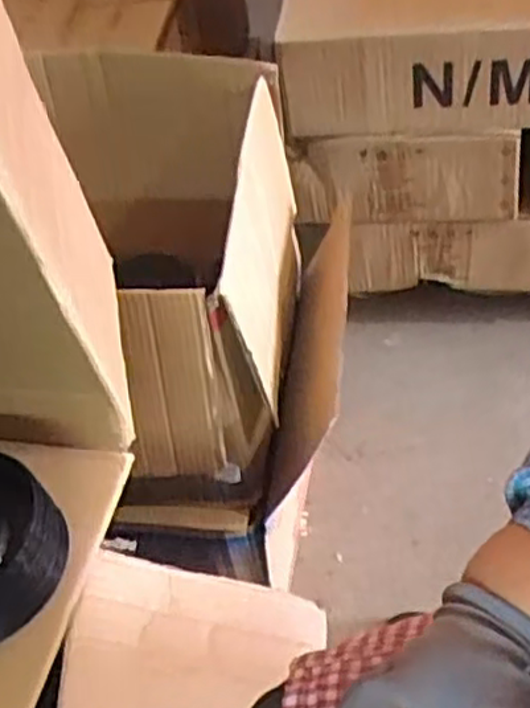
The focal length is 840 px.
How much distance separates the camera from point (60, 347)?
23.04 inches

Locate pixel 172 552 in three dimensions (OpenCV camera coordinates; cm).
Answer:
(-11.9, 25.7, 110.0)

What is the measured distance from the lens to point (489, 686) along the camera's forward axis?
1.040ft

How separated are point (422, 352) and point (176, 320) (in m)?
0.993

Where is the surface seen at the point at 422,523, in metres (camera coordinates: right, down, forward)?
(0.277, 0.298, 1.456)

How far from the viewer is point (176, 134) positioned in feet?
4.126

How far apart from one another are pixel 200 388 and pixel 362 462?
724 millimetres

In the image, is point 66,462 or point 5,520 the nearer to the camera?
point 5,520

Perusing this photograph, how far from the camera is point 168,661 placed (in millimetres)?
598

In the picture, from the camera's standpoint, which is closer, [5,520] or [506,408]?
[5,520]

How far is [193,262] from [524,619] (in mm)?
1184

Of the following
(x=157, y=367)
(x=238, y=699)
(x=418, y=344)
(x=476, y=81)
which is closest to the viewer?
(x=238, y=699)

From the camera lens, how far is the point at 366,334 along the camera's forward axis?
1.771 m

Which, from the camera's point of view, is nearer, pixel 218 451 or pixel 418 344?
pixel 218 451

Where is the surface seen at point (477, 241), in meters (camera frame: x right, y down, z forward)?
(0.410, -0.217, 1.587)

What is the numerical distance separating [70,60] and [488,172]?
0.735 meters

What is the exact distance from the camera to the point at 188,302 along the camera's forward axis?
82.8cm

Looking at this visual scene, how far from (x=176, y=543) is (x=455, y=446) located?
26.63 inches

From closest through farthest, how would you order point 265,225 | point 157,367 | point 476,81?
point 157,367
point 265,225
point 476,81

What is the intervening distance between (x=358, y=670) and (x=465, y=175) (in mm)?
1219

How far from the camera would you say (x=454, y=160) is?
1.485 metres

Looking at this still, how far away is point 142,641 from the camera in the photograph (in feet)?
1.963

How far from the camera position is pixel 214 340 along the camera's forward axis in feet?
2.797
